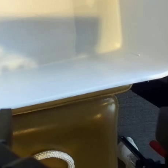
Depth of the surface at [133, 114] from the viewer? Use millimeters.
about 1315 mm
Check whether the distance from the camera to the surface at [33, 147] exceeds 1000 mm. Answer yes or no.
no
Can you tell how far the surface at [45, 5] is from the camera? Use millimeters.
about 458 mm
